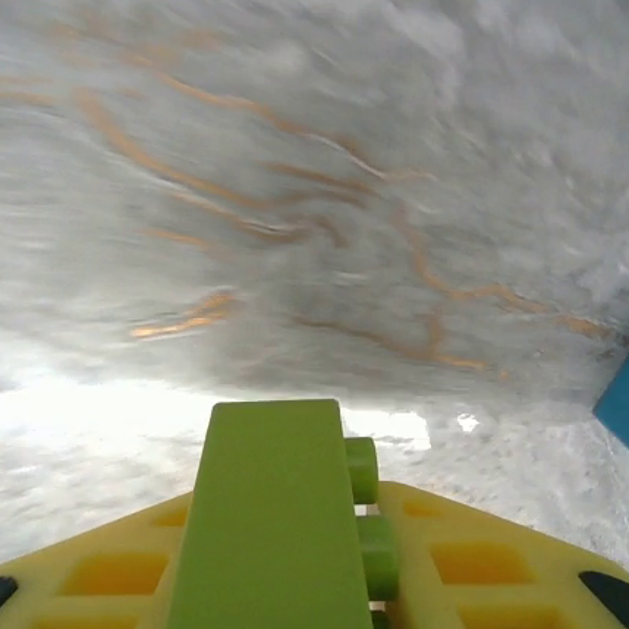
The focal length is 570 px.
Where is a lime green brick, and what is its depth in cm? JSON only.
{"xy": [269, 574], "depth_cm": 5.9}
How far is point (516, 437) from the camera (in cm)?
12.6
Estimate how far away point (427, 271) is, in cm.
11.8
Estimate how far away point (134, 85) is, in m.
0.111
